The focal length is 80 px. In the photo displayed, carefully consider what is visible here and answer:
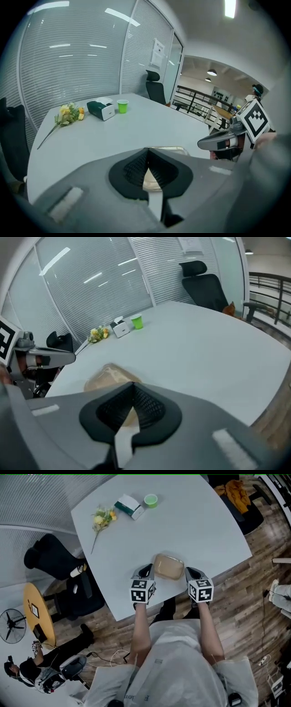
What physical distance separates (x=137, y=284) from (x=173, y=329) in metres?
0.695

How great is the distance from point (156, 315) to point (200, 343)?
0.408 meters

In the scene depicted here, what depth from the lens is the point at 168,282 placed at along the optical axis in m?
0.710

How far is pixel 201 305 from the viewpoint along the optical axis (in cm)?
62.1

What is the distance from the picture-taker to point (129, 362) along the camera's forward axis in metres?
0.293

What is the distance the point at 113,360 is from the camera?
1.081 ft

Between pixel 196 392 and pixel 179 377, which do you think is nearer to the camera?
pixel 196 392

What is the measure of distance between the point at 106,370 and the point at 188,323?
0.386 metres

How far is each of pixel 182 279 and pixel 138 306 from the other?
61.1cm

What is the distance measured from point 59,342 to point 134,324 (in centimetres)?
94.1

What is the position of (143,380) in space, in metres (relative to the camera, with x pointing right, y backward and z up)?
(-0.006, -0.225, -0.073)

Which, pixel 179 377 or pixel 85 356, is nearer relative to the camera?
pixel 179 377

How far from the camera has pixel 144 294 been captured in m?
0.751

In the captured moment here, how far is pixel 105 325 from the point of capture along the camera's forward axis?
34.26 inches

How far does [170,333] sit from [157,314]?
319 millimetres

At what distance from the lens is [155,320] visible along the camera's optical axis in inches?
20.02

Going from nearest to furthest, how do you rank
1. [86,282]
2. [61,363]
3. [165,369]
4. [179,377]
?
[61,363], [179,377], [165,369], [86,282]

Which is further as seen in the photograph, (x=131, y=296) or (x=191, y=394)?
(x=131, y=296)

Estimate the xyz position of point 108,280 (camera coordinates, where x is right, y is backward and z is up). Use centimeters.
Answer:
(-34.7, -59.3, 72.4)

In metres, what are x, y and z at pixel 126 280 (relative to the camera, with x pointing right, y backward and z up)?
(-0.173, -0.630, 0.724)

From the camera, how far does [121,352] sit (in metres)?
0.354

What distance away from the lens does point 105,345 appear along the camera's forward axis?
18.47 inches

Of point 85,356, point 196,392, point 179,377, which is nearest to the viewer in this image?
point 196,392
